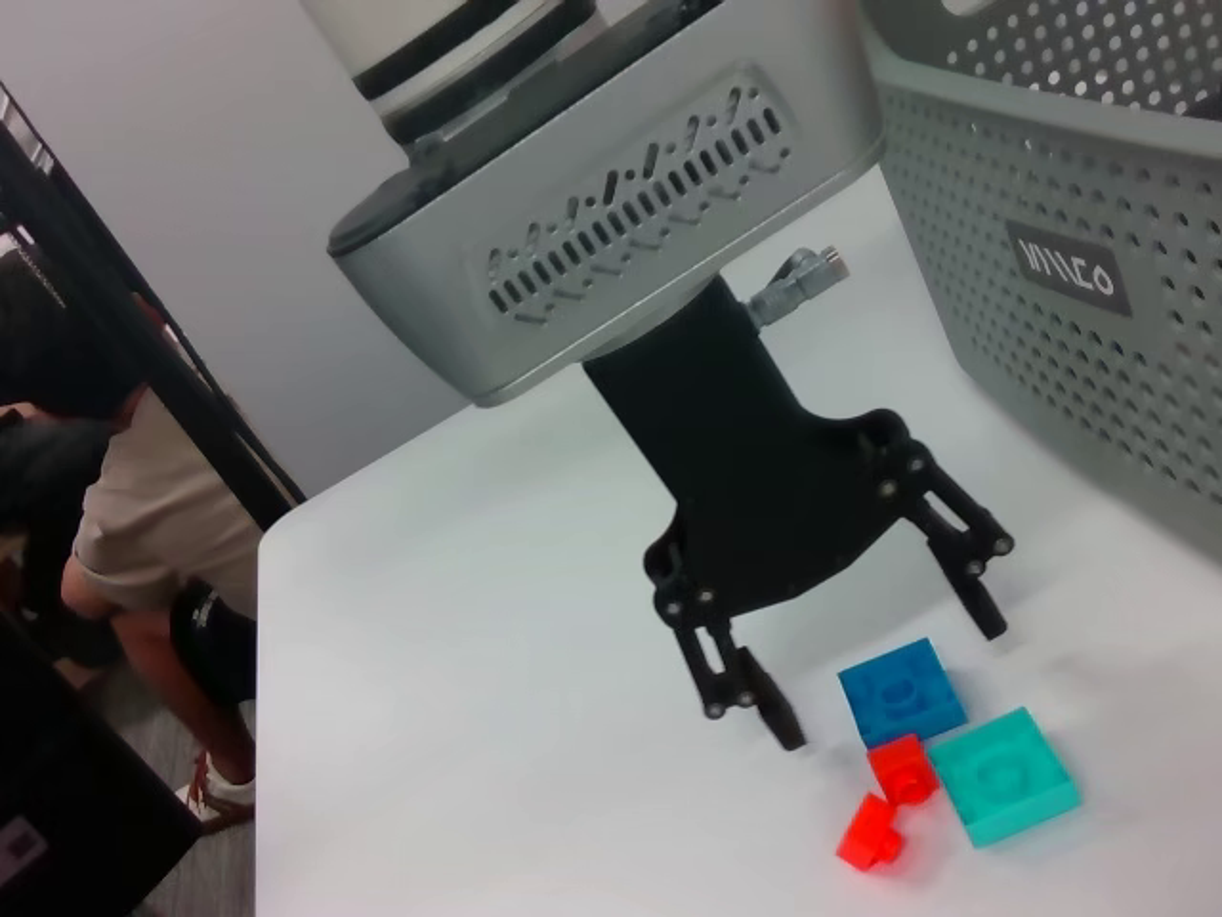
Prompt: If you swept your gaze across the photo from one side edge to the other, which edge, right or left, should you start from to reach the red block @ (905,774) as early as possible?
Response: Right.

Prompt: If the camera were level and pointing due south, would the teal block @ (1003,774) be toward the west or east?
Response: West.

